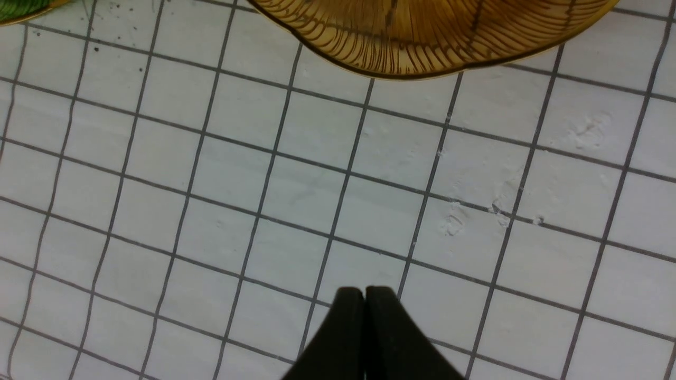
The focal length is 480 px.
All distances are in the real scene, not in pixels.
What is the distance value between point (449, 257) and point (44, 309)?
27.2cm

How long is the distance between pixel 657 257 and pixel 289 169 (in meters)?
0.211

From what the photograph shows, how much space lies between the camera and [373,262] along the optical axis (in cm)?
28.5

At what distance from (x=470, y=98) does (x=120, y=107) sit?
0.223 meters

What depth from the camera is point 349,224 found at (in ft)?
0.943

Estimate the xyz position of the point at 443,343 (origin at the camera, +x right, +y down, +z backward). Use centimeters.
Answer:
(5.5, 8.4, -27.8)

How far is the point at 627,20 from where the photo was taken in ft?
0.850

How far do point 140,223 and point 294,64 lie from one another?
143 mm

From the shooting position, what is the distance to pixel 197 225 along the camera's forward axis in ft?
1.002

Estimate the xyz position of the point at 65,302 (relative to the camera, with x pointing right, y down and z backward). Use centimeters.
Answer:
(-18.9, 7.0, -32.3)

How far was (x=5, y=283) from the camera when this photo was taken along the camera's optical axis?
1.088 ft

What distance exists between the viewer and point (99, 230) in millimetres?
318

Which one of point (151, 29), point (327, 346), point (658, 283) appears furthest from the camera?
point (151, 29)

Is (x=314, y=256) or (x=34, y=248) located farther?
(x=34, y=248)

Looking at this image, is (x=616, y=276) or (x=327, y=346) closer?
(x=327, y=346)

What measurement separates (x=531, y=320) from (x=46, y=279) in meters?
0.312

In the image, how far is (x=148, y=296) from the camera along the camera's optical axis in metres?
0.312

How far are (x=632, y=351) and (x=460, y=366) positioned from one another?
0.091 metres

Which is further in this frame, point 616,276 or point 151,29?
point 151,29

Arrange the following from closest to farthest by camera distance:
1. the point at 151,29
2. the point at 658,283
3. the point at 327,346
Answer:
the point at 327,346
the point at 658,283
the point at 151,29

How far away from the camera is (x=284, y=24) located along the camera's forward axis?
25.5 centimetres

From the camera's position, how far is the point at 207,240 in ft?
0.998

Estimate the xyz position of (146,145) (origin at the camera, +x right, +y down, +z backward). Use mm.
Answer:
(-131, -34, -311)
